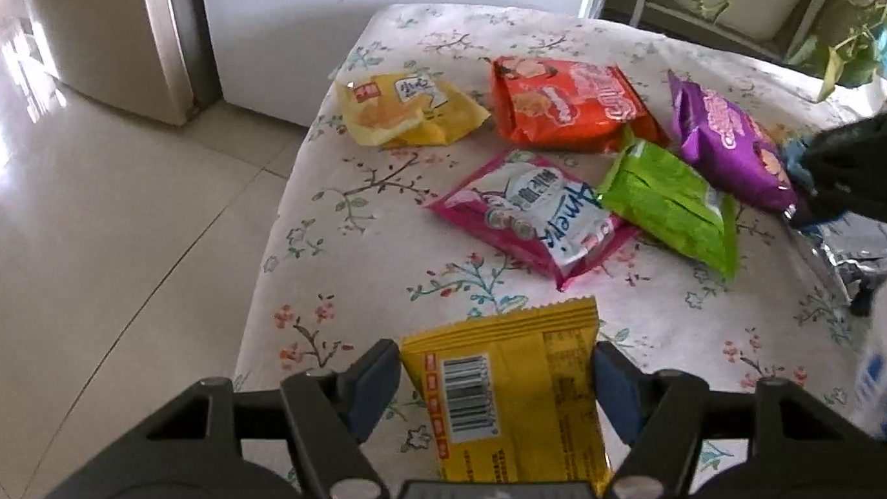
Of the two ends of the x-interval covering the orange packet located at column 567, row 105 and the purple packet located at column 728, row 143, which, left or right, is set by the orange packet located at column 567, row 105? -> left
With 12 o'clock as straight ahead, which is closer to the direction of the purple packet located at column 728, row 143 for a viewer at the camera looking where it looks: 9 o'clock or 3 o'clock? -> 3 o'clock
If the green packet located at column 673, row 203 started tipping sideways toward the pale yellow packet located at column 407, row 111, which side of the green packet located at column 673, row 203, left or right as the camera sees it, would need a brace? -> left
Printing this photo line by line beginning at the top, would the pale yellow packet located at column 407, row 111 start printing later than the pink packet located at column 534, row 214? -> no
